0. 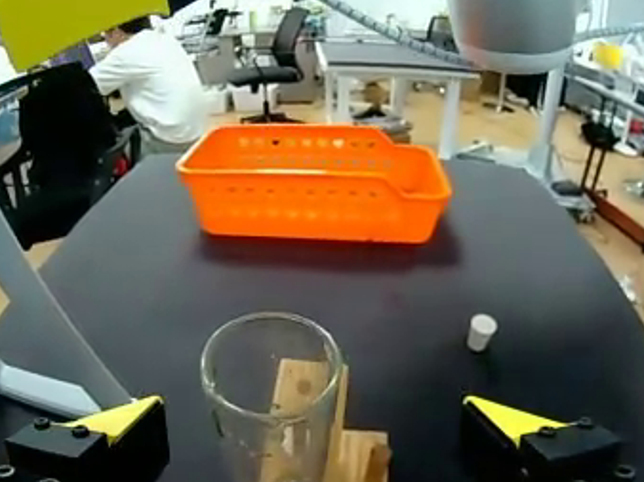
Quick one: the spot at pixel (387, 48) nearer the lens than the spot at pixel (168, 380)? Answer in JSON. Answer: {"estimate": false}
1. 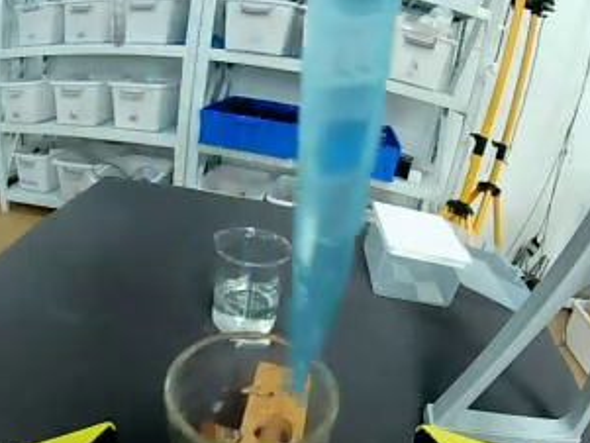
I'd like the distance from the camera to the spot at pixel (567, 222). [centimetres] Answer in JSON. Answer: {"estimate_cm": 226.5}
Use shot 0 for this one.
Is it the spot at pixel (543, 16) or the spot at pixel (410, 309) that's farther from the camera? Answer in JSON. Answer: {"estimate": "spot at pixel (410, 309)"}
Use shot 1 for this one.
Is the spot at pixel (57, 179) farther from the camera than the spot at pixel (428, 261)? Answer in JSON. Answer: {"estimate": true}
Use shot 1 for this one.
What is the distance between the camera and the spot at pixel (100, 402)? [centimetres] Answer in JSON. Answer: {"estimate_cm": 25.8}
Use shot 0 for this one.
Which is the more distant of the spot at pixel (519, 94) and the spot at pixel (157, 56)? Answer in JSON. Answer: {"estimate": "spot at pixel (519, 94)"}
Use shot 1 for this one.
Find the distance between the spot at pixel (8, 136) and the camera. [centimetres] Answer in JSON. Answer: {"estimate_cm": 207.5}
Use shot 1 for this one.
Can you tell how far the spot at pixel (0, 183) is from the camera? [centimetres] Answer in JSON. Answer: {"estimate_cm": 198.8}
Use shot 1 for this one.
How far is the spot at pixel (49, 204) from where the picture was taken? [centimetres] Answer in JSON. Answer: {"estimate_cm": 201.3}
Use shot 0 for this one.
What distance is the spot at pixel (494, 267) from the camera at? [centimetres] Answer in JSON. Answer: {"estimate_cm": 41.4}
